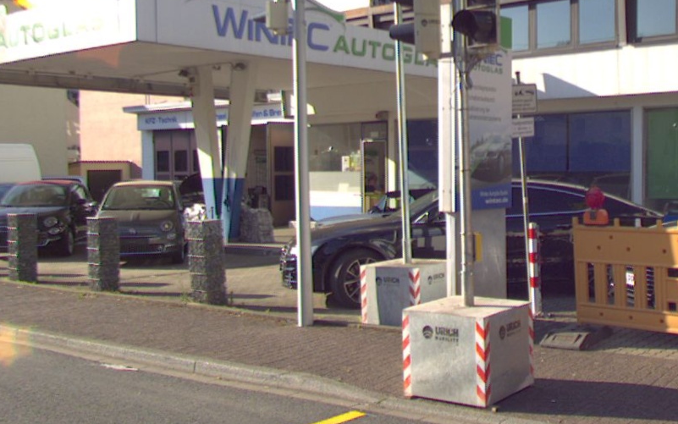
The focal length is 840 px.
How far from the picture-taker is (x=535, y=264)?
28.5 ft

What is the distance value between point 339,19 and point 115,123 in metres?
39.9

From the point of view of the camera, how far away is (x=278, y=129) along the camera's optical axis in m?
26.5

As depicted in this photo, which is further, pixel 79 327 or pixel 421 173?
pixel 421 173

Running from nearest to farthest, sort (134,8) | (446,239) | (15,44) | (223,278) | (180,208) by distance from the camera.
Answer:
(446,239) → (223,278) → (134,8) → (15,44) → (180,208)

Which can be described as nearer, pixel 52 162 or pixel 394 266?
pixel 394 266

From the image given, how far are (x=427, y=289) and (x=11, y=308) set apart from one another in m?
5.92

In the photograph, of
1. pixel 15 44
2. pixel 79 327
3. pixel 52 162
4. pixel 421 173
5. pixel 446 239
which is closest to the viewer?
pixel 446 239

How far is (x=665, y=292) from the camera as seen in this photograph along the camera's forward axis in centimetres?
768

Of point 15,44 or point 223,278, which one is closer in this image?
point 223,278

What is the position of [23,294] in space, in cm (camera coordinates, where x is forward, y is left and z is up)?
(1272, 435, -112)

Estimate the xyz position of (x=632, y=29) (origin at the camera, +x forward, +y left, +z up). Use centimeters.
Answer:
(1741, -632, 383)

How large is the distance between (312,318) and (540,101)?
3.22 m

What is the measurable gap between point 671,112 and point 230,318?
1199 cm

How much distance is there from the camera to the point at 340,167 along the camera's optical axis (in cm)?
2691

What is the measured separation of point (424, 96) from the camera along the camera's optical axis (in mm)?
21506

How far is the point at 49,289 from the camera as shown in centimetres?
1321

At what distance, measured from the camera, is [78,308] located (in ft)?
36.3

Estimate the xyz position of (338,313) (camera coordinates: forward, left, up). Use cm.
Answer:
(980, -2, -112)

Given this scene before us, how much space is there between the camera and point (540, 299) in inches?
344

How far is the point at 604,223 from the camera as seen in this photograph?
7362 millimetres

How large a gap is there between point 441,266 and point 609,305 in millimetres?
1866

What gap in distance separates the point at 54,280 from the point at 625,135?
39.3 feet
